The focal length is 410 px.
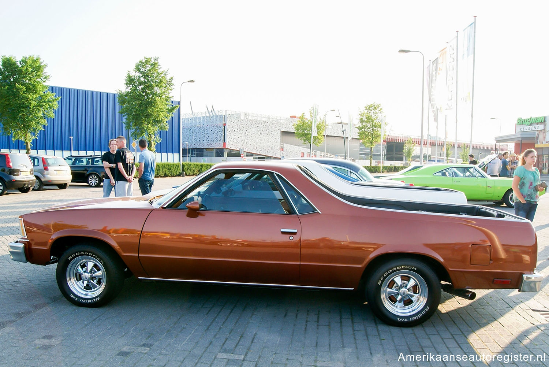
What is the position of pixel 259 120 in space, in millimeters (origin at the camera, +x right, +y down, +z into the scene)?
(-2504, -10605, 69062)

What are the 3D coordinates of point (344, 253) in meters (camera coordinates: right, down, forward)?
(0.64, 0.65, 3.78)

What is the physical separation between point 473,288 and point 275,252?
1873 millimetres

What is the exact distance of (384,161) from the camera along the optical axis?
68.6 meters

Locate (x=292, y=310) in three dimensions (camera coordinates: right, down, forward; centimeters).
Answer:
(19, 133, 430)

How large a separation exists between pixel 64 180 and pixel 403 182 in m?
14.2

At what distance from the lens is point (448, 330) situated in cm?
386

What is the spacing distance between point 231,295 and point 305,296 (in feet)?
2.81

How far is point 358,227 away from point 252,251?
102 cm

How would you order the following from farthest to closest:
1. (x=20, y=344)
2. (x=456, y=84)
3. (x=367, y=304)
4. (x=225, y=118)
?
1. (x=225, y=118)
2. (x=456, y=84)
3. (x=367, y=304)
4. (x=20, y=344)

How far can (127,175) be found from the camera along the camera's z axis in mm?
8836

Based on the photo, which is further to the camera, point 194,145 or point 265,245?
point 194,145

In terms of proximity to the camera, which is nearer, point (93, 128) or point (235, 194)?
point (235, 194)

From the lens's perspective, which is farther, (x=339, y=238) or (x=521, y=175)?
(x=521, y=175)

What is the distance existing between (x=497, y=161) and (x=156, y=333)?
1801 cm

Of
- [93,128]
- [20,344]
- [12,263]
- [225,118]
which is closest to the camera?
[20,344]

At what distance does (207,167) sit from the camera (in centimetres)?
3750

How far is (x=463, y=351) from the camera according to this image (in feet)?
11.2

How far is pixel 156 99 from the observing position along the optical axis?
1236 inches

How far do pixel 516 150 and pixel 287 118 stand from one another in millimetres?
37932

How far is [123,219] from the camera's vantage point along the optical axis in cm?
413

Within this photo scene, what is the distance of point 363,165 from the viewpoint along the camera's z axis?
198 ft

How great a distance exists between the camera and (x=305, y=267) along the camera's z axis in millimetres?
3836
